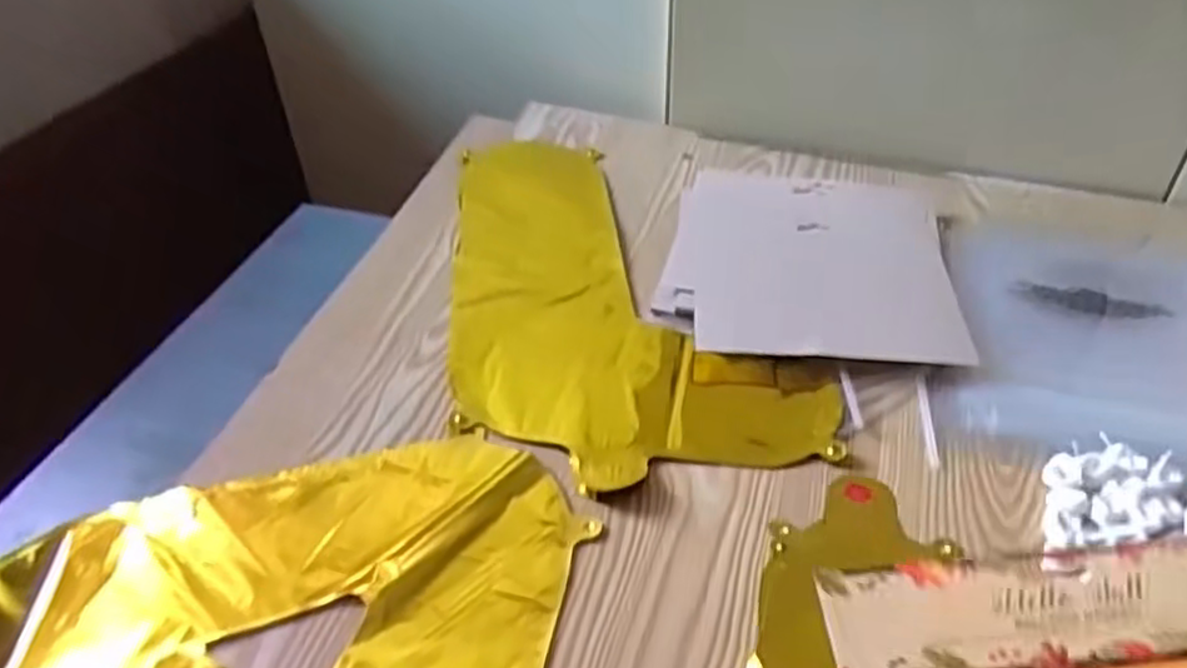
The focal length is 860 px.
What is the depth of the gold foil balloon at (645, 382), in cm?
64.3
